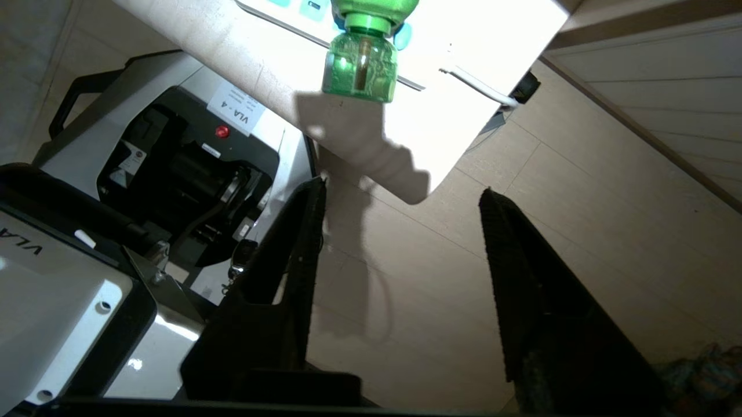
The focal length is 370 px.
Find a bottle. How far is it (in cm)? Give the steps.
Position in the image: (362, 54)
Edge pixels: (328, 50), (396, 61)
Span in the image = √((396 - 328)² + (61 - 50)²) = 69 px
Physical span ≈ 4.5 cm
Distance = focal length × physical span / span in the image = 370 × 4.5 / 69 = 24.1 cm
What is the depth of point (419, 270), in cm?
120.6
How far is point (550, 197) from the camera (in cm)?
115.2
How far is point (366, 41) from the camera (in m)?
0.236
